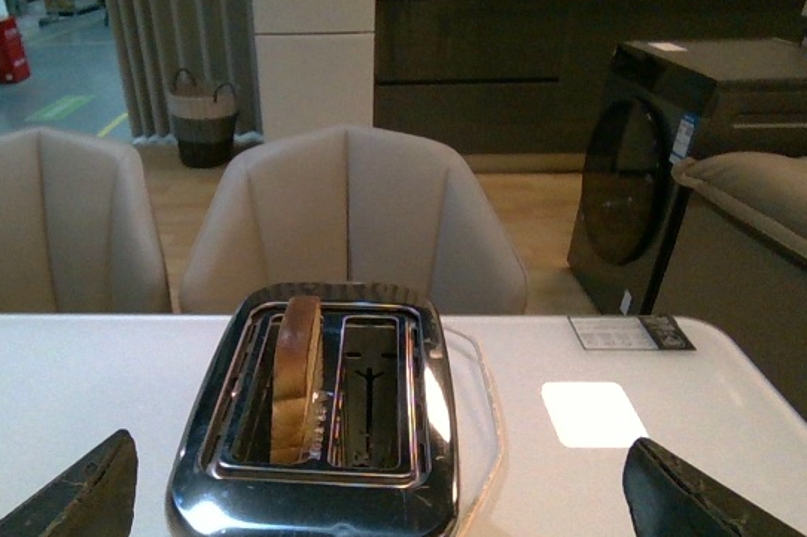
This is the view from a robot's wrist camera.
- fingertip plane to the bread: 188 millimeters
- the bread left or right of hand: Left
